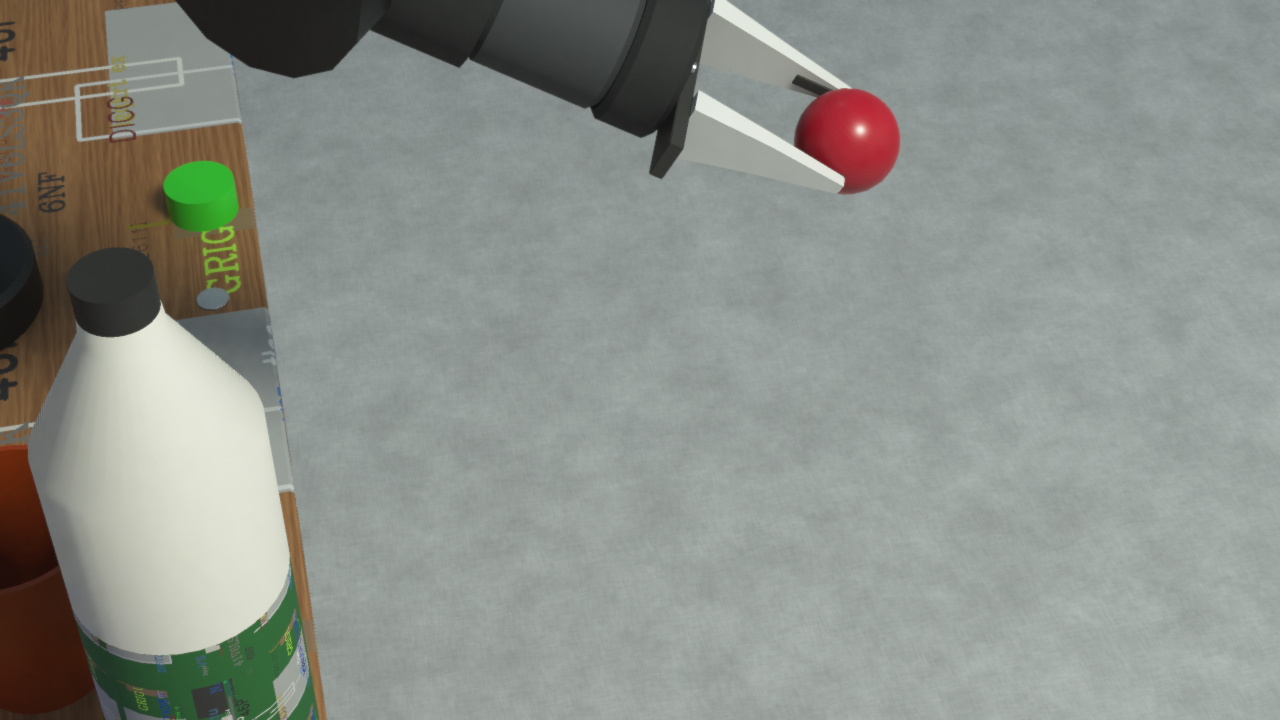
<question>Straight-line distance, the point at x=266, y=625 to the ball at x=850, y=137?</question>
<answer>30.0cm</answer>
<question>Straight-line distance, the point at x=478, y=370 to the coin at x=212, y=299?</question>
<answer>99.6cm</answer>
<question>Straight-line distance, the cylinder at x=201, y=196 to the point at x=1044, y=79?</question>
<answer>156.5cm</answer>
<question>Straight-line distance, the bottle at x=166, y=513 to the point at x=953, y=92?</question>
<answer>191.5cm</answer>
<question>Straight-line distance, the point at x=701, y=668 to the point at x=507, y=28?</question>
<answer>118.4cm</answer>
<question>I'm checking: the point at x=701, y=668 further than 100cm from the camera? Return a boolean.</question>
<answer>true</answer>
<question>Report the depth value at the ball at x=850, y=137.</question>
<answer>79.7cm</answer>
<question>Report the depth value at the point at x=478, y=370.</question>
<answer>215.5cm</answer>
